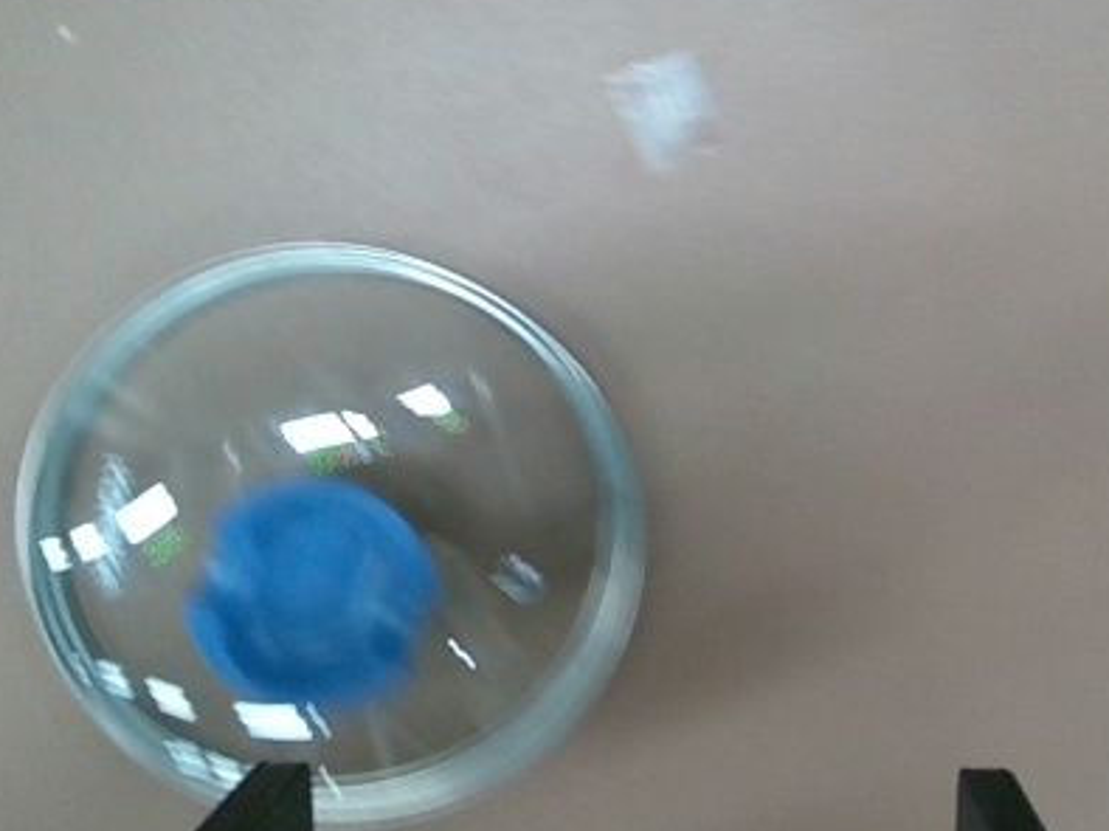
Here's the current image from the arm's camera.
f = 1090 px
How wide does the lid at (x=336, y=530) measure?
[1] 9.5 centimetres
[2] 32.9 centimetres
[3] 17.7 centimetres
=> [3]
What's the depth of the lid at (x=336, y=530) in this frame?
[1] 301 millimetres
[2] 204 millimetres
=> [1]
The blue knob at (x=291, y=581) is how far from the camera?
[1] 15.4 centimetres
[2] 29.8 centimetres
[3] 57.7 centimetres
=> [2]
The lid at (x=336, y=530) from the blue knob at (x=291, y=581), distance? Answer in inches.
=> 0.7 inches
